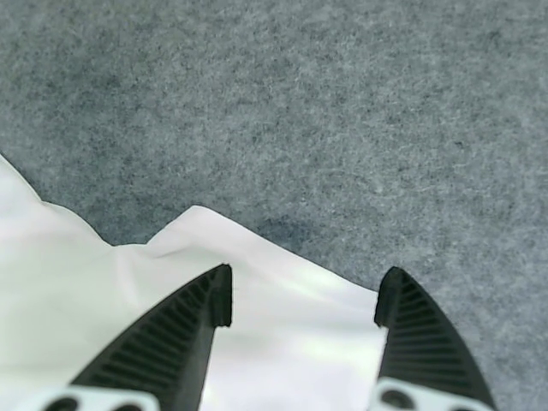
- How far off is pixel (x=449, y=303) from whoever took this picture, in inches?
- Depth: 6.7 in.
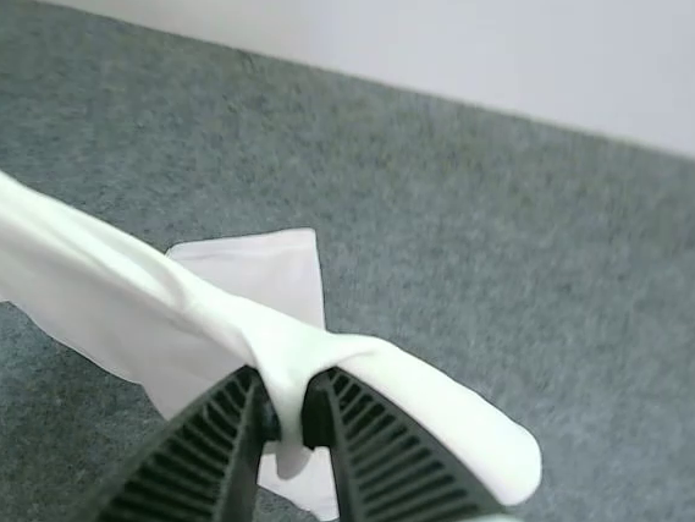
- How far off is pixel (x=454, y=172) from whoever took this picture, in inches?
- Depth: 18.7 in.
